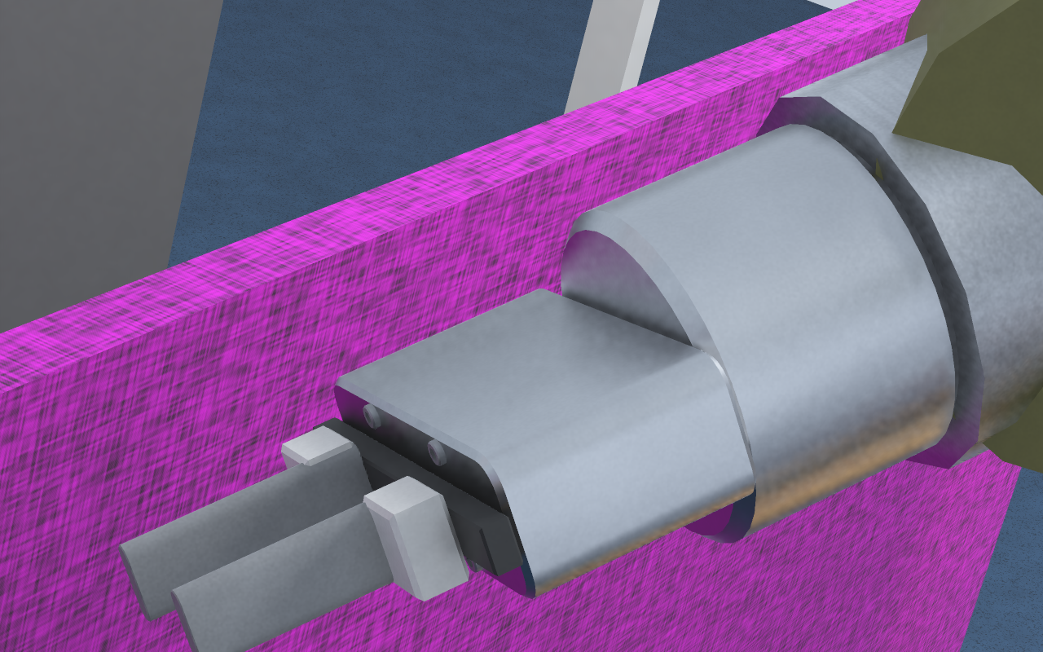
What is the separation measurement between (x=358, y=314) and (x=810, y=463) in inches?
10.82

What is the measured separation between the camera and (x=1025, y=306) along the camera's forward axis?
0.56 m

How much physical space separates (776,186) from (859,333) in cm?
3.3

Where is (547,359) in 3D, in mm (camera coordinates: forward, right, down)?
(563, 5, 6)

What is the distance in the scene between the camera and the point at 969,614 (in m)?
1.78

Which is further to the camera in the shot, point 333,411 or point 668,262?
point 333,411

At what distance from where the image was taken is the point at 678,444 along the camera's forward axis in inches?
21.09

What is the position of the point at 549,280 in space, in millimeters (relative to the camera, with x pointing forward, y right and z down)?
(936, 9, -14)

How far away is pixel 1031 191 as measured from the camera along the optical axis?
56.4 cm

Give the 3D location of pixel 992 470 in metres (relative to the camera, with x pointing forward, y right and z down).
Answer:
(1.677, 0.269, 0.082)

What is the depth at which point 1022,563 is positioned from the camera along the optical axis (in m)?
3.49

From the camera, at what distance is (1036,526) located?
3.61 meters

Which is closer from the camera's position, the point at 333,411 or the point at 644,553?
the point at 333,411

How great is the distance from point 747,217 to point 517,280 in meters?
0.35

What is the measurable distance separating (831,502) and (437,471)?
83.6 centimetres

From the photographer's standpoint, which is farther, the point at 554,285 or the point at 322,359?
the point at 554,285

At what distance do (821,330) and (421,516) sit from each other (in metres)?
0.09

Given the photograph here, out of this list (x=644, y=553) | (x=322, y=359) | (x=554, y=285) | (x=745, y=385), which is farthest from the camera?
(x=644, y=553)

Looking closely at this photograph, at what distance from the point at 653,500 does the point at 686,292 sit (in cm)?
4.1

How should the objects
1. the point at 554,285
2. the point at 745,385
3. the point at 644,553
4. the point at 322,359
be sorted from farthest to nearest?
the point at 644,553
the point at 554,285
the point at 322,359
the point at 745,385

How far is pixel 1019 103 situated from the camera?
0.56 m

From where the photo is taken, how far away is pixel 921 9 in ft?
2.15

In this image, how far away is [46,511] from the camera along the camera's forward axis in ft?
2.29
